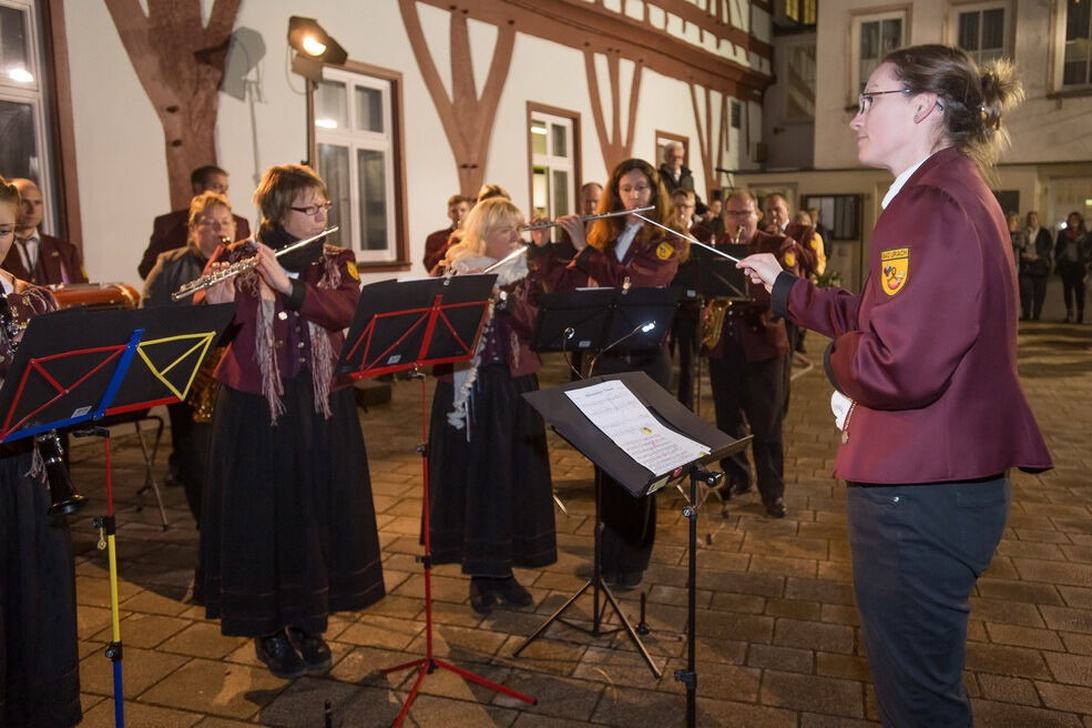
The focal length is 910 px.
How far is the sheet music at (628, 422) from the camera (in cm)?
251.8
